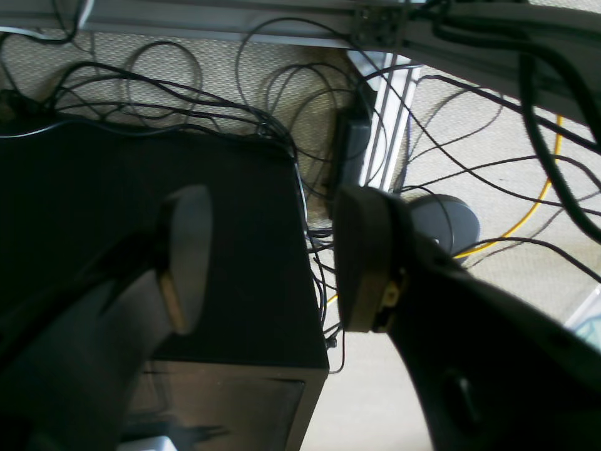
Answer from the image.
[INFO] depth at the surface at (131, 267) (millimetres): 78
[INFO] the surface at (119, 55) camera depth (millimetres): 542
[INFO] distance from camera to the surface at (574, 47) (millimetres): 226
[INFO] distant one of the surface at (365, 387), the surface at (465, 202): surface at (365, 387)
[INFO] the surface at (398, 409) depth estimate (millimetres): 1152
[INFO] sensor-to-surface at (295, 153) distance (millimetres): 627
